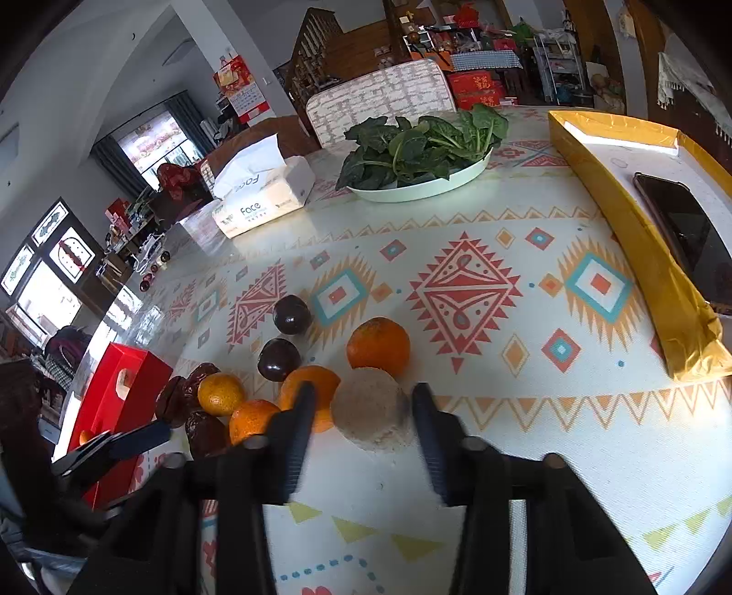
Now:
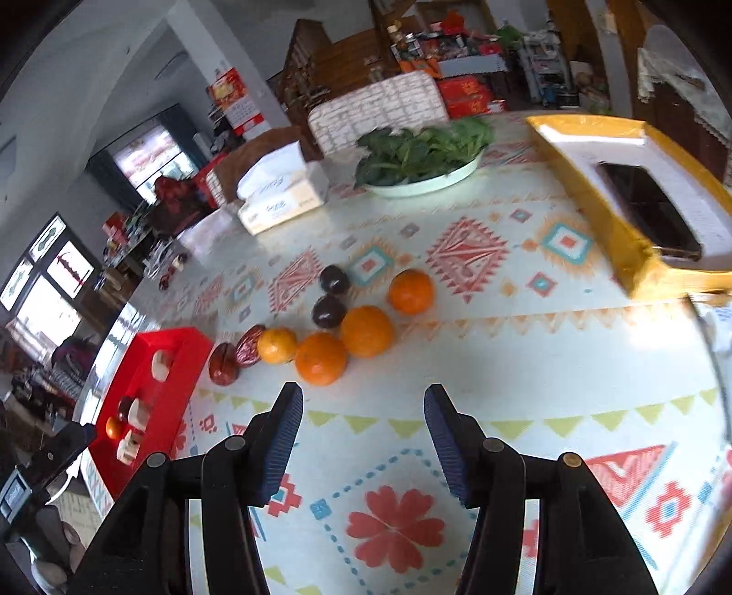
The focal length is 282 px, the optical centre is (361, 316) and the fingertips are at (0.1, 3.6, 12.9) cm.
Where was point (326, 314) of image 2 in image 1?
[272, 365]
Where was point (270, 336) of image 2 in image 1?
[210, 384]
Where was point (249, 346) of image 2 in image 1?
[193, 389]
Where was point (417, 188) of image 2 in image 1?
[409, 192]
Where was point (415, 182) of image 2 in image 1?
[407, 185]
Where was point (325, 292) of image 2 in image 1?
[278, 332]
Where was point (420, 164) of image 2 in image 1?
[415, 162]
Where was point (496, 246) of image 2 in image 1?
[505, 282]
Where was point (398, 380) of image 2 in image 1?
[350, 471]
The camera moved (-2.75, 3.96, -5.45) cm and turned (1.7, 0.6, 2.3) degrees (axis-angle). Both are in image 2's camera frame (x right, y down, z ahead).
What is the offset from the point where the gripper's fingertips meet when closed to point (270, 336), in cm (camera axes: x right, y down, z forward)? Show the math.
In image 1: (210, 384)
Lens distortion: too large to triangulate
Estimated depth ≈ 20.9 cm
Right of the camera ≈ -7.1 cm
Down from the camera ≈ 1.6 cm
Offset = (right, down, depth) − fingertips = (-7.1, 1.6, 20.9) − (0.1, 3.6, 12.9) = (-7.2, -2.0, 8.0) cm
Between the fingers? no
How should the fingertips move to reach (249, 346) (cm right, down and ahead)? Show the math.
In image 1: (193, 389)
Lens distortion: too large to triangulate
Estimated depth ≈ 23.0 cm
Right of the camera ≈ -9.8 cm
Down from the camera ≈ 2.6 cm
Offset = (right, down, depth) − fingertips = (-9.8, 2.6, 23.0) − (0.1, 3.6, 12.9) = (-9.9, -1.0, 10.1) cm
Between the fingers? no
